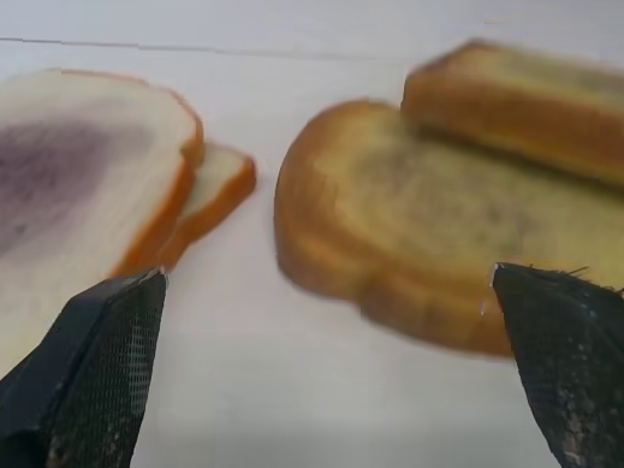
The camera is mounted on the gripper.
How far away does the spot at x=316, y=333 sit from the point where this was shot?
14.8 cm
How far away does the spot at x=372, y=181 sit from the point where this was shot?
17.1 cm
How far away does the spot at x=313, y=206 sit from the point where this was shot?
15.9 cm
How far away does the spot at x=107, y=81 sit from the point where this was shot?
19.4 cm
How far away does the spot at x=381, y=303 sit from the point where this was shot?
14.2 cm
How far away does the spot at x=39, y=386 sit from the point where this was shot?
5.8 cm
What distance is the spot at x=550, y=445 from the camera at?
8.2 cm
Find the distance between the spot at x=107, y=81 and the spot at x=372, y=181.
11.7 cm
